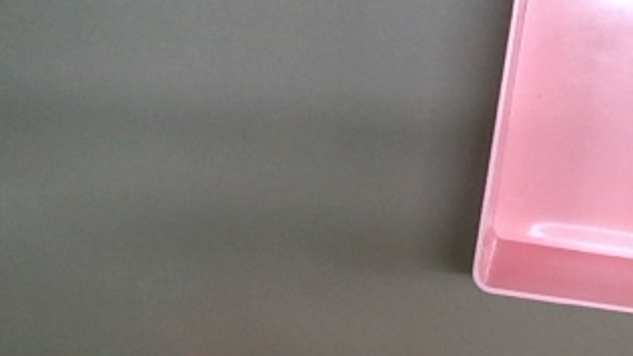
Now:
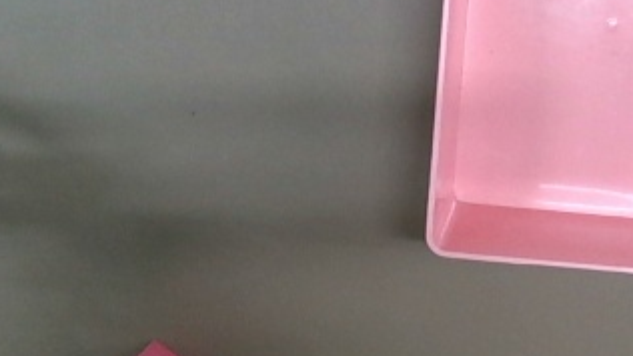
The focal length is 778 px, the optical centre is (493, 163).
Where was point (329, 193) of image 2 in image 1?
[371, 222]
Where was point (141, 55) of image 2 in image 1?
[198, 78]
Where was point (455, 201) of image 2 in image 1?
[496, 238]
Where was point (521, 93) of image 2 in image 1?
[566, 136]
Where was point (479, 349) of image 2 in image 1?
out of view
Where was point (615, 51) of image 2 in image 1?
out of view
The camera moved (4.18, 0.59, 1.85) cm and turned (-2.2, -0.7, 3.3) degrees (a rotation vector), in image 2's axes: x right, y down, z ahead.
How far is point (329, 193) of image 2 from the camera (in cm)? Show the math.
In image 1: (371, 222)
Lens distortion: small
Without the rotation = (371, 222) rotated by (2.2, 0.7, -3.3) degrees = (384, 199)
Disparity in x = 384 − 329 = 55 px
Pixels from centre = 384 − 493 = -109 px
Depth = (focal length × move right − pixels from centre × move ahead) / disparity = (778 × 4.18 − (-109) × 1.85) / 55 = (3252.04 − (-201.65)) / 55 = 3453.69 / 55 = 62.8 cm
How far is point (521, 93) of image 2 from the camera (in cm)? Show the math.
In image 1: (566, 136)
Lens distortion: small
Without the rotation = (566, 136) rotated by (2.2, 0.7, -3.3) degrees = (573, 102)
Disparity in x = 573 − 521 = 52 px
Pixels from centre = 573 − 493 = 80 px
Depth = (focal length × move right − pixels from centre × move ahead) / disparity = (778 × 4.18 − 80 × 1.85) / 52 = (3252.04 − 148) / 52 = 3104.04 / 52 = 59.7 cm
